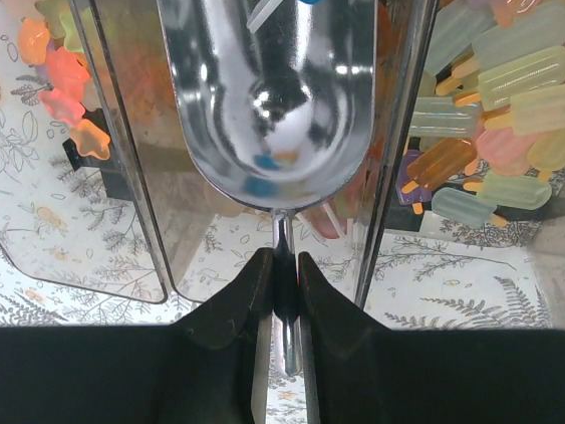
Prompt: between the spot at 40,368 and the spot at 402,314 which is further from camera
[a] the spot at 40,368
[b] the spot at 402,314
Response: [b] the spot at 402,314

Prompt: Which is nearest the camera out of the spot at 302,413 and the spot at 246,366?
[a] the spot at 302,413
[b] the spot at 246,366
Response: [b] the spot at 246,366

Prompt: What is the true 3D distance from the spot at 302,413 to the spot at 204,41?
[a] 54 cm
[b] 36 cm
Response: [b] 36 cm

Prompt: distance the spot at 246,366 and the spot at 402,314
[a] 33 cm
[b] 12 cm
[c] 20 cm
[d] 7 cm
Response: [c] 20 cm

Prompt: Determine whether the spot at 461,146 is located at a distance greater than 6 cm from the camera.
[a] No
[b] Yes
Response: [b] Yes

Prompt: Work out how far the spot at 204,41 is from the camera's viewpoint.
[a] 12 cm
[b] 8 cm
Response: [a] 12 cm

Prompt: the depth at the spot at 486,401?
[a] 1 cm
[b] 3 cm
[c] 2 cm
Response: [b] 3 cm

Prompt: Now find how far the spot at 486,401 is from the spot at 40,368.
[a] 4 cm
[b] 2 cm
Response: [a] 4 cm

